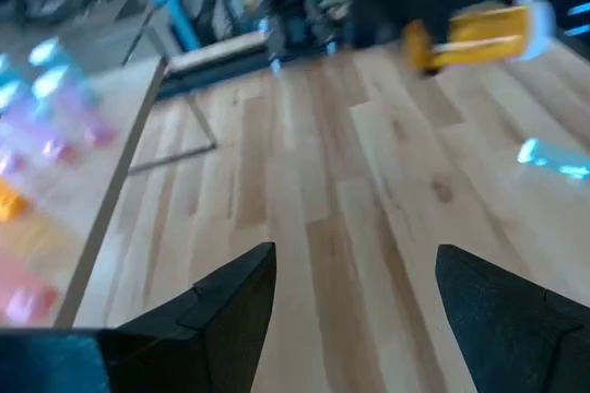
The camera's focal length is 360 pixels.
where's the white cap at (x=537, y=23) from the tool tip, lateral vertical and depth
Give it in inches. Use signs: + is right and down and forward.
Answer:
(+3.7, -3.1, +4.0)
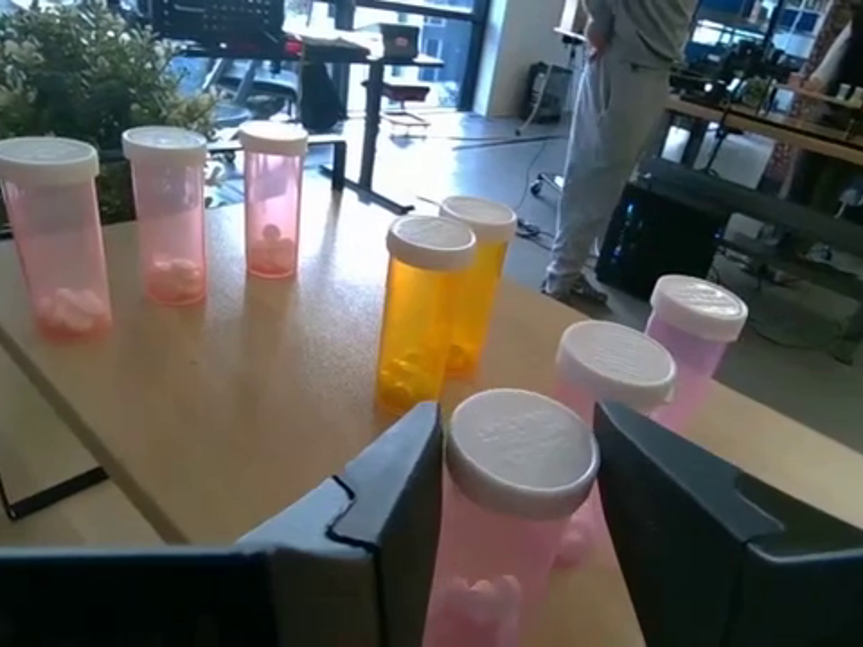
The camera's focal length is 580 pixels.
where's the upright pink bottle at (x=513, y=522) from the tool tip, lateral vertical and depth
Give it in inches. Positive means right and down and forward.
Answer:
(-0.1, +0.3, -0.7)
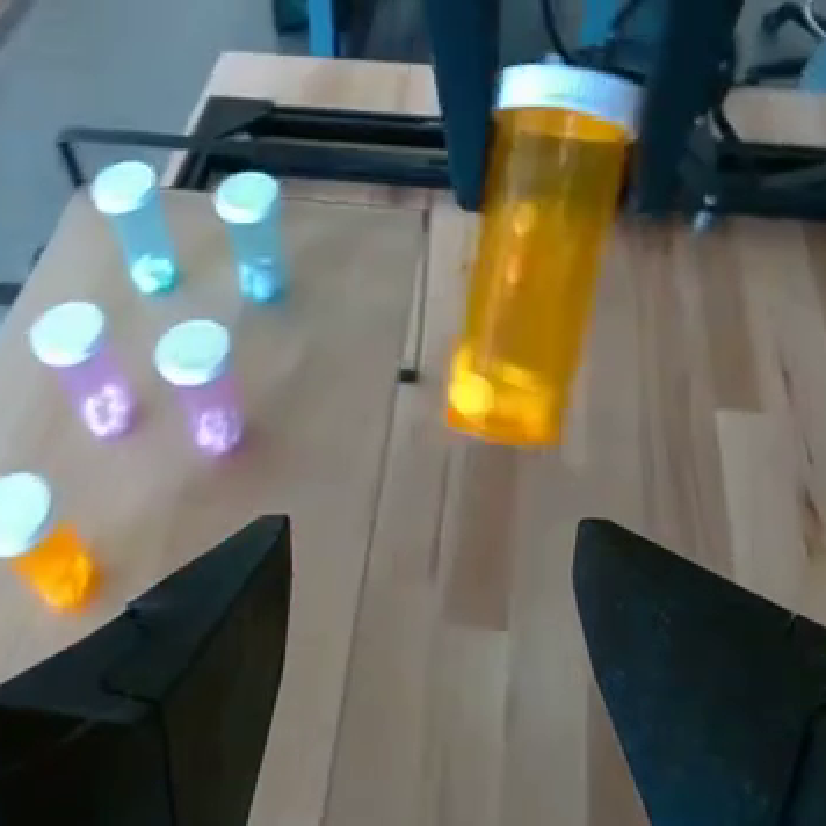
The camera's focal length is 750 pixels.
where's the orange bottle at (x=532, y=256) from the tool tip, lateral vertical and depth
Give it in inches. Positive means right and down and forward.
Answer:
(+0.6, -1.5, +1.4)
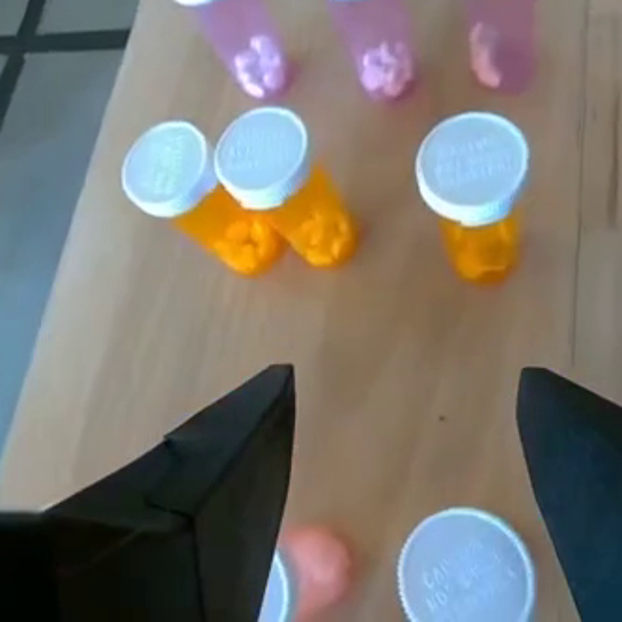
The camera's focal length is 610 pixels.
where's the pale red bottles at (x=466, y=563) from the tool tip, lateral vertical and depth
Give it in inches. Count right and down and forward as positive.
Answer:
(+0.4, +1.3, -0.2)
